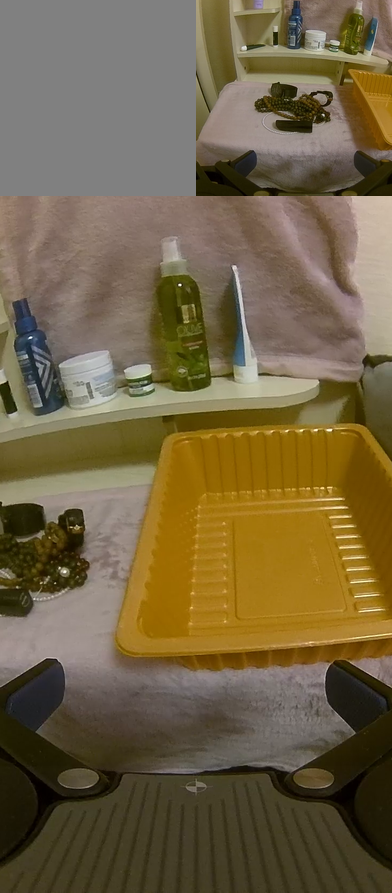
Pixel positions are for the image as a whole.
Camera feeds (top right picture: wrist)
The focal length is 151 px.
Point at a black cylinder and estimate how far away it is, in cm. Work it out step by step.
Location: (294, 126)
Endpoints: (275, 125), (312, 127)
Size in the image = sqrt((312 - 275)**2 + (127 - 125)**2) = 37 px
Physical size ~ 7.4 cm
Depth = focal length * physical size / size in the image = 151 * 7.4 / 37 = 30.2 cm
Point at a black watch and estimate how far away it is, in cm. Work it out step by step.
Location: (282, 89)
Endpoints: (270, 88), (296, 94)
Size in the image = sqrt((296 - 270)**2 + (94 - 88)**2) = 27 px
Physical size ~ 7.1 cm
Depth = focal length * physical size / size in the image = 151 * 7.1 / 27 = 39.7 cm
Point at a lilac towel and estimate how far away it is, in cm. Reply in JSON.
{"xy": [277, 155], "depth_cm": 27.0}
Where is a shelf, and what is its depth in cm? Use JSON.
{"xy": [309, 55], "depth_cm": 40.2}
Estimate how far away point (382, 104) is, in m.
0.408
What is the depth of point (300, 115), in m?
0.333
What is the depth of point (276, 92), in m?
0.381
